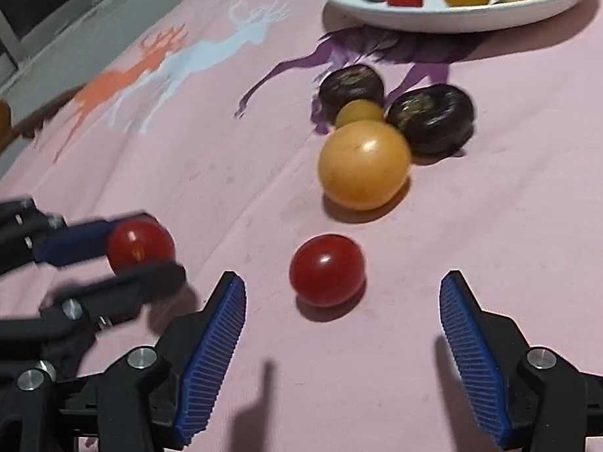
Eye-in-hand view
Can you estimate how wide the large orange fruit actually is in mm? 41 millimetres
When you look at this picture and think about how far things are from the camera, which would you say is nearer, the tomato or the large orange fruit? The tomato
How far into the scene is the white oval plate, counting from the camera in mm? 239 millimetres
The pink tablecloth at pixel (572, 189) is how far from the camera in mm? 167 millimetres
